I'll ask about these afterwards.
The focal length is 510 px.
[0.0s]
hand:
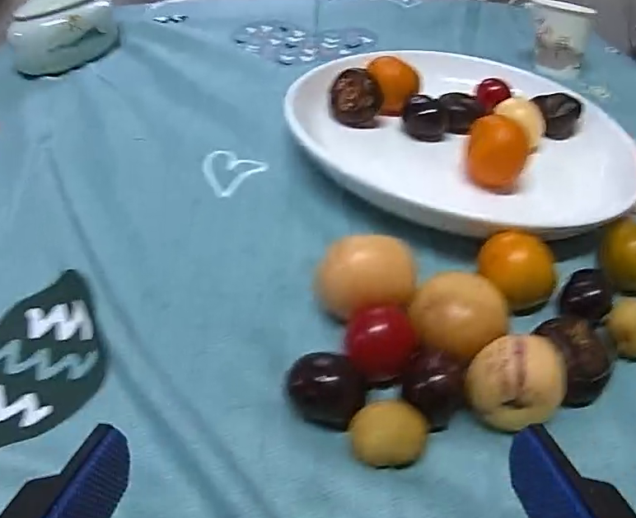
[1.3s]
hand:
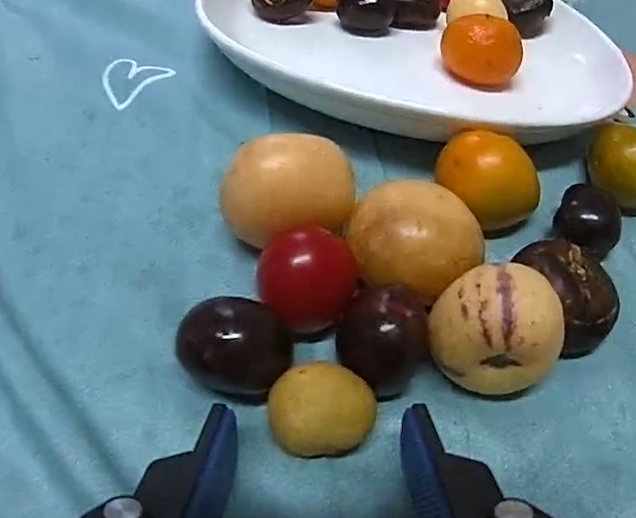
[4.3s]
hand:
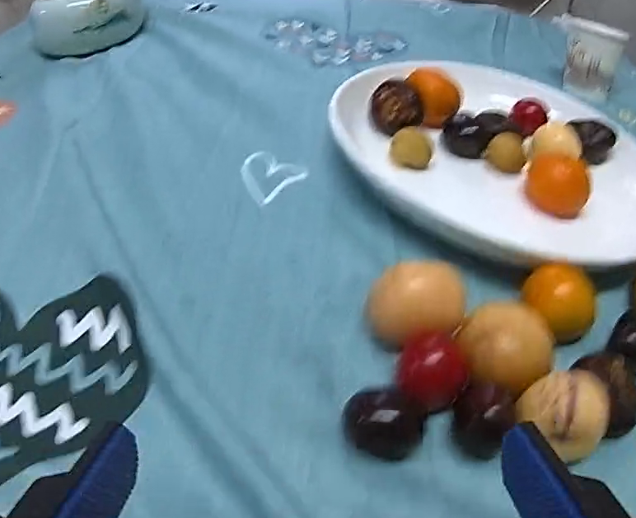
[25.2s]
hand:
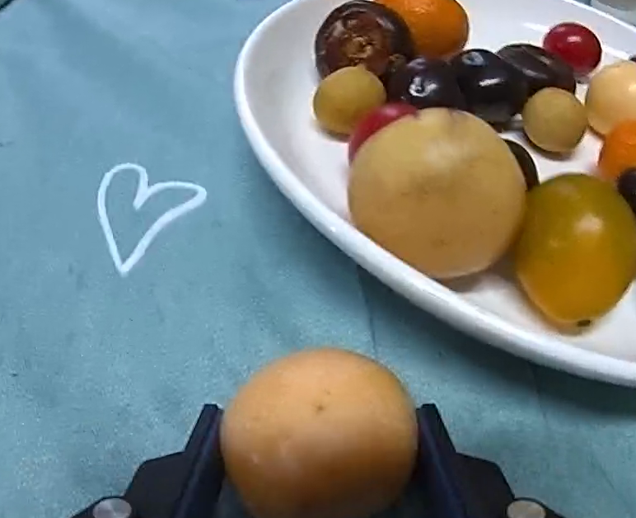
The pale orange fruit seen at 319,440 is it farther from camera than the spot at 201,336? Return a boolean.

false

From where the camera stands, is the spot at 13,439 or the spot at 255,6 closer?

the spot at 13,439

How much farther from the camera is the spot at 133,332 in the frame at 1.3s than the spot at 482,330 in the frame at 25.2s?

4.7 centimetres

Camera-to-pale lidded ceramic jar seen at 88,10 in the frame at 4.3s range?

about 45.4 centimetres

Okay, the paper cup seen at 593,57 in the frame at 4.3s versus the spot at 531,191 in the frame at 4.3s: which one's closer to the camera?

the spot at 531,191 in the frame at 4.3s

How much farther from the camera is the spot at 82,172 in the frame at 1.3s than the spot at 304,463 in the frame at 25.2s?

10.7 centimetres

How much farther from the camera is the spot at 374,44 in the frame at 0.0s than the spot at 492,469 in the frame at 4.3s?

35.0 centimetres

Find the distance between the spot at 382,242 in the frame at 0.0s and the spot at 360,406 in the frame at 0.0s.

about 7.3 centimetres

